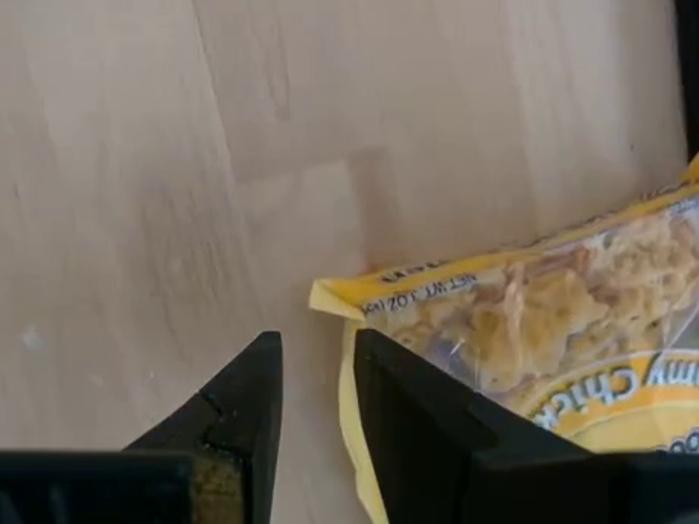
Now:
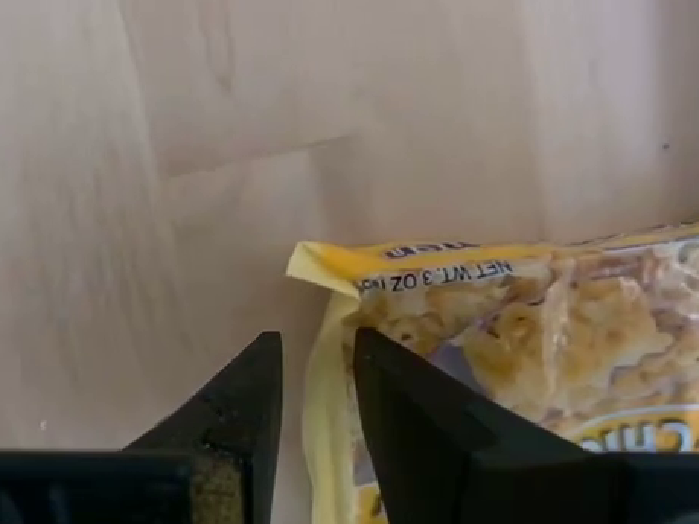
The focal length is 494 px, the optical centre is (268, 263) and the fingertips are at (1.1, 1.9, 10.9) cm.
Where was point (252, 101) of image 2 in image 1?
[304, 123]
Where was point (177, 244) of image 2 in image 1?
[251, 237]
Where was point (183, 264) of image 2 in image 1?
[256, 252]
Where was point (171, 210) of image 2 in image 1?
[245, 211]
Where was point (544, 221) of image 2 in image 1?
[534, 210]
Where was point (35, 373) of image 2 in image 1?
[145, 336]
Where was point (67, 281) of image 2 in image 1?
[170, 264]
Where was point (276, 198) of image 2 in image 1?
[323, 201]
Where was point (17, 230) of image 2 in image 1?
[132, 227]
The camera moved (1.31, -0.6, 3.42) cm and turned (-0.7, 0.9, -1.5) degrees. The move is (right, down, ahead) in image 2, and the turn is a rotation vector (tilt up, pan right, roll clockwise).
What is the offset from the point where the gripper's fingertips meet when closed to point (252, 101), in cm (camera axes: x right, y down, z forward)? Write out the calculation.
Same point in image 1: (304, 123)
Lens distortion: small
Corrected for the turn = (304, 123) rotated by (0.7, -0.9, 1.5) degrees = (300, 118)
Parallax in x = 300 - 252 = 48 px
Pixels from centre = 300 - 268 = 32 px
Depth = (focal length × move right - pixels from centre × move ahead) / parallax = (494 × 1.31 - 32 × 3.42) / 48 = (647.14 - 109.44) / 48 = 537.7 / 48 = 11.2 cm
Right of the camera = (x - centre x) × depth / focal length = (252 - 268) × 11.2 / 494 = -0.4 cm
Down from the camera = (y - centre y) × depth / focal length = (101 - 263) × 11.2 / 494 = -3.7 cm
Offset = (right, down, depth) - fingertips = (-0.4, -3.7, 11.2) - (1.1, 1.9, 10.9) = (-1.5, -5.6, 0.3) cm
Between the fingers? no
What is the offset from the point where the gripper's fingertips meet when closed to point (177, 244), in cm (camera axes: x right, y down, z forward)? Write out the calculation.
Same point in image 1: (251, 237)
Lens distortion: small
Corrected for the turn = (251, 237) rotated by (0.7, -0.9, 1.5) degrees = (244, 230)
Parallax in x = 244 - 177 = 67 px
Pixels from centre = 244 - 268 = -24 px
Depth = (focal length × move right - pixels from centre × move ahead) / parallax = (494 × 1.31 - (-24) × 3.42) / 67 = (647.14 - (-82.08)) / 67 = 729.22 / 67 = 10.9 cm
Right of the camera = (x - centre x) × depth / focal length = (177 - 268) × 10.9 / 494 = -2.0 cm
Down from the camera = (y - centre y) × depth / focal length = (244 - 263) × 10.9 / 494 = -0.4 cm
Offset = (right, down, depth) - fingertips = (-2.0, -0.4, 10.9) - (1.1, 1.9, 10.9) = (-3.1, -2.3, 0.0) cm
Between the fingers? no
